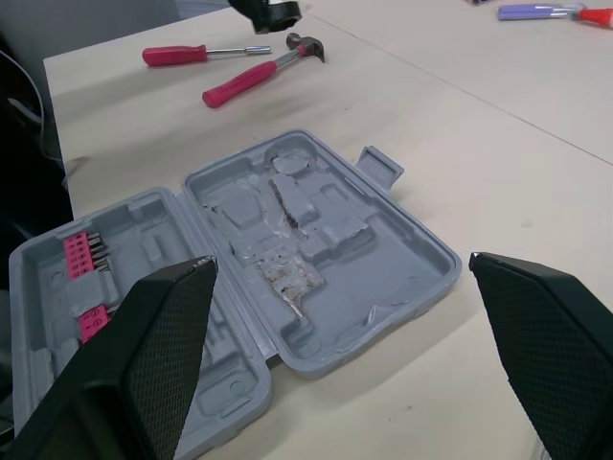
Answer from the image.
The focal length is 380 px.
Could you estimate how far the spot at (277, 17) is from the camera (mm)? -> About 310 mm.
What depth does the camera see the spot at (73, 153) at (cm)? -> Depth: 39 cm.
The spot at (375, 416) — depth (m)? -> It's about 0.19 m away.
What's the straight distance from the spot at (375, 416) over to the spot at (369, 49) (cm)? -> Best guess: 45 cm.
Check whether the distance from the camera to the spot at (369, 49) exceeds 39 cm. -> yes
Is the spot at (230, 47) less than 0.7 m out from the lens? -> yes
